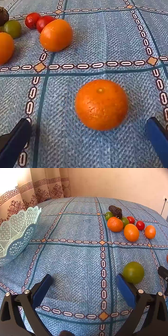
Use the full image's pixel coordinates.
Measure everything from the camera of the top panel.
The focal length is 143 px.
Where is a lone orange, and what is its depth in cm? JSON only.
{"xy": [101, 104], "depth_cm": 9.0}
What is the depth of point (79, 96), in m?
0.10
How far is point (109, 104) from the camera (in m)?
0.09
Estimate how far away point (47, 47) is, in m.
0.15
